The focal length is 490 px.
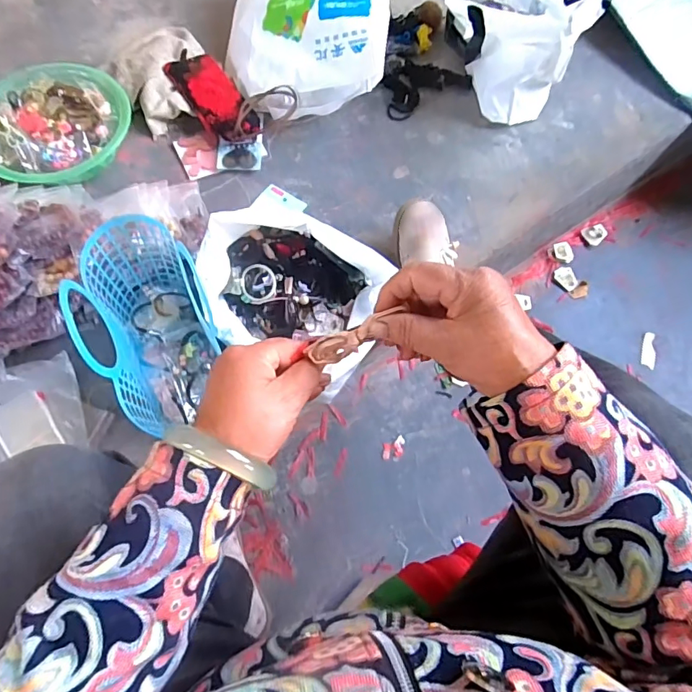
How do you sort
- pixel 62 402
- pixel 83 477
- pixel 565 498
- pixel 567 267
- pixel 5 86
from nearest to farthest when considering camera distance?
1. pixel 565 498
2. pixel 83 477
3. pixel 62 402
4. pixel 5 86
5. pixel 567 267

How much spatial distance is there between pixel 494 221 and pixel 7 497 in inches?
29.43

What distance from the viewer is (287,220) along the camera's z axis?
0.659 metres

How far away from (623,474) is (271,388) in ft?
0.683

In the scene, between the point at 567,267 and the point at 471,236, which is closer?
the point at 471,236

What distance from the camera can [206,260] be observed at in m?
0.647

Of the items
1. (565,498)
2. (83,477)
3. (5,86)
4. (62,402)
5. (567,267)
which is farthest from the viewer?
(567,267)

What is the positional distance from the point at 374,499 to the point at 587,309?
583 mm

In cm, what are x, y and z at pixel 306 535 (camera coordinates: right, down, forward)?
(-6.3, 30.9, 82.5)

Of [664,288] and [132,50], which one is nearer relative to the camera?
[132,50]

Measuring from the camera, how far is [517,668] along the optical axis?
0.819 feet

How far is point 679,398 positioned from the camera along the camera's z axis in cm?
92.1

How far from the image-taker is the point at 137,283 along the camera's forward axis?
68.6 centimetres

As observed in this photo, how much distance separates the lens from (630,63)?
954mm

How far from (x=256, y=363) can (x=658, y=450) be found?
244mm

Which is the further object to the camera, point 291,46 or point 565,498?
point 291,46

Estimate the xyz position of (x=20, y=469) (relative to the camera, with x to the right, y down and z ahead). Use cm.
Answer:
(-27.9, 10.5, 43.6)

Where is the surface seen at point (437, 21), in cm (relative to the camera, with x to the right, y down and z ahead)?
(18.7, -66.1, 94.7)

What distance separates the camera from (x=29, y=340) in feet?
2.271

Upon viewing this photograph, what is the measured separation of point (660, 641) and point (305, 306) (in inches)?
21.06

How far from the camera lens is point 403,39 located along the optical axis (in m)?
0.942

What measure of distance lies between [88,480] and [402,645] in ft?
1.031

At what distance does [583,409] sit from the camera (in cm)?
27.2
